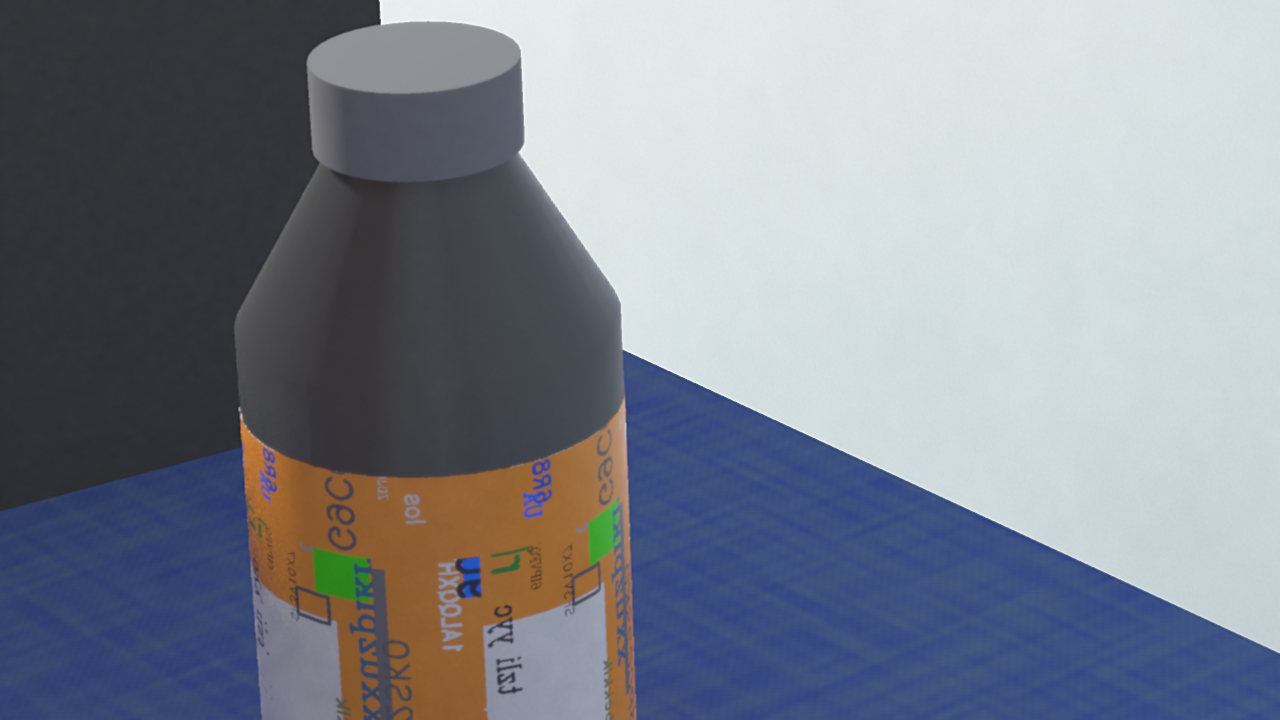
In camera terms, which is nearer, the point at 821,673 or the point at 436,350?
the point at 436,350

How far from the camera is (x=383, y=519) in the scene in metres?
0.622

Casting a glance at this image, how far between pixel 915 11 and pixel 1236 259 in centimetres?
11.2

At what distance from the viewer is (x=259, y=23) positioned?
788mm

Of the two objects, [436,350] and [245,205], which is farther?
[245,205]

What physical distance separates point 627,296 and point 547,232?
572 millimetres

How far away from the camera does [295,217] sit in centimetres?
63.0

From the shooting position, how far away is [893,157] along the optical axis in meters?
1.094

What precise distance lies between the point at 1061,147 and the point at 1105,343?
0.157 ft

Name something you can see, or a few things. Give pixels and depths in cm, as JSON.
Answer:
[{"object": "bottle", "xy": [433, 410], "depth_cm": 61.5}]

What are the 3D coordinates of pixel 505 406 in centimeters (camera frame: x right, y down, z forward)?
(-1.9, 0.6, 61.7)

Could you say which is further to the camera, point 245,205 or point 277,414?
point 245,205

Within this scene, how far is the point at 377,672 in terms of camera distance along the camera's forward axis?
0.632 m

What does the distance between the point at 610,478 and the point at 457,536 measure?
0.027 meters

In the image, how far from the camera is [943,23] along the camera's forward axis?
1.065 metres

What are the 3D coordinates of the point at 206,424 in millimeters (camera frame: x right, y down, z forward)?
(-79, 12, 810)

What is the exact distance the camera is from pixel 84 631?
749mm

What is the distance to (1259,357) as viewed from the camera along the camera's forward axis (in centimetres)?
101.0
